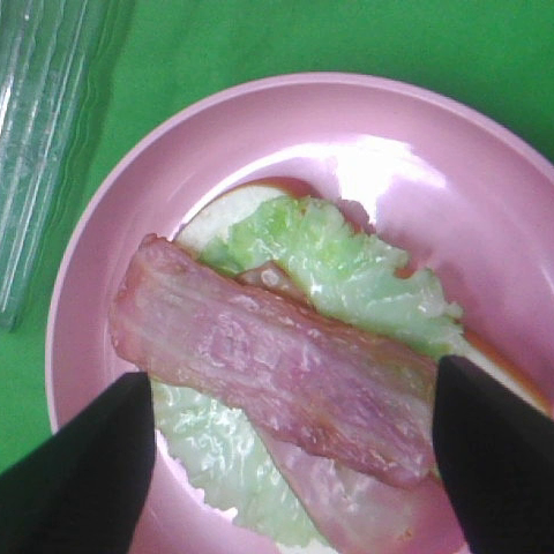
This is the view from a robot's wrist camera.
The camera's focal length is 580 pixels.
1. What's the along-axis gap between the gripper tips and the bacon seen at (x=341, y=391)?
2.3in
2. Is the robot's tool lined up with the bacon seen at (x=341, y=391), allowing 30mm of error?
no
